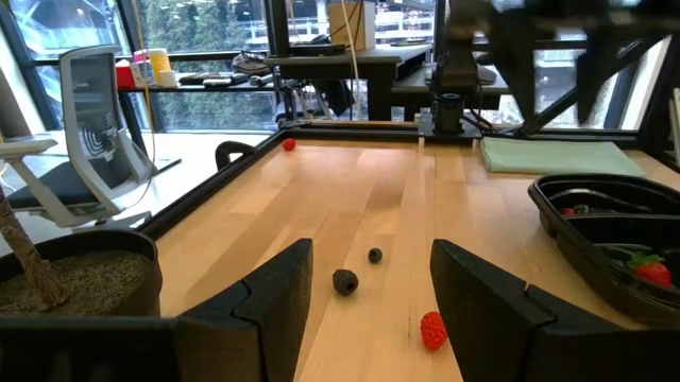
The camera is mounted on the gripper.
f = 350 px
Would the black tupperware need to be nudged right or left to be horizontally centred in the image?
A. left
B. right
-> A.
Tell me: left or right, which way does the plant pot at pixel (104, 240) have to move in this photo to be in line with the gripper?
A. right
B. left
-> A.
Horizontally, relative to the plant pot at pixel (104, 240), is the red raspberry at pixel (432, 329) left or right in the picture?
A. left
B. right
-> B.
